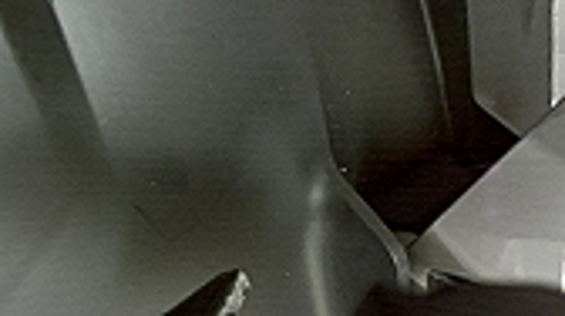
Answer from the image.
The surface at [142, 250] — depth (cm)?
About 14.0 centimetres from the camera.
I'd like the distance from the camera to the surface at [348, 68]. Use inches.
Approximately 9.6 inches.
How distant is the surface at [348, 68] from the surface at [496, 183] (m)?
Best guess: 0.138 metres.
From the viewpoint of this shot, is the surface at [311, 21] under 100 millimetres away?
no
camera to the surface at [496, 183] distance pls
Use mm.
It's 152 millimetres away.
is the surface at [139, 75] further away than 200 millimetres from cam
no
